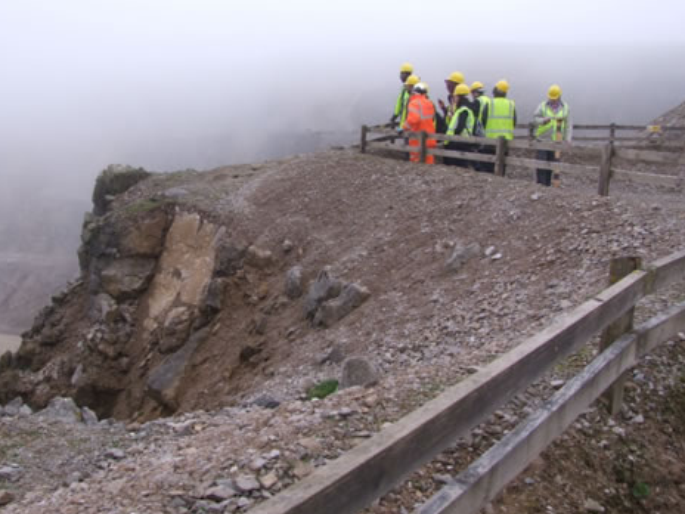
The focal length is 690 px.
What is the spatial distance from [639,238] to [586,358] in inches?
167

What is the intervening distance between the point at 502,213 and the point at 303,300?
3890 mm

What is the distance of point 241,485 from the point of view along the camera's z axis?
464 centimetres

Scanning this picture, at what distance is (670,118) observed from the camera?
114ft

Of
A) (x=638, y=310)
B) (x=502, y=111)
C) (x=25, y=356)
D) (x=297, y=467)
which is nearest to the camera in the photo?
(x=297, y=467)

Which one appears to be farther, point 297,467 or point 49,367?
point 49,367

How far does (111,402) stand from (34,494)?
972 centimetres

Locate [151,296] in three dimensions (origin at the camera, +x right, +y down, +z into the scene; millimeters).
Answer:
(-4881, 1000, 17371)

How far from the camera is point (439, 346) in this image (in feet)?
27.7

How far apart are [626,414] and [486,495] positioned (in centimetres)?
263

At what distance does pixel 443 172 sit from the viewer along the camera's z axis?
49.5ft

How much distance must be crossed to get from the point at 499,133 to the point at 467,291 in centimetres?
670

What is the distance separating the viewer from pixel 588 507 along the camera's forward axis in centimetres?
476

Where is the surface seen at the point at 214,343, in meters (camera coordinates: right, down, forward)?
(-2.66, 1.80, 14.26)

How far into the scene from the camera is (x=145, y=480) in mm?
5255

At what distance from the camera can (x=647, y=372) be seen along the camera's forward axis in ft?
20.4

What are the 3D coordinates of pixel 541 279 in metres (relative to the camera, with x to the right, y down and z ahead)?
(2.63, 0.30, 9.46)

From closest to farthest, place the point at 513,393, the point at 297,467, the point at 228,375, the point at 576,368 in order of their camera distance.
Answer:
the point at 513,393
the point at 297,467
the point at 576,368
the point at 228,375

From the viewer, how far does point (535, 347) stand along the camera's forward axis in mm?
3961

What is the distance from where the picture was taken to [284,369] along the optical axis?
10146 mm

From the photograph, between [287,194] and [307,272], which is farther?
[287,194]

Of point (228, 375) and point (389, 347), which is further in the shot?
point (228, 375)

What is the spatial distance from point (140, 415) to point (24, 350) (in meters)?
6.16
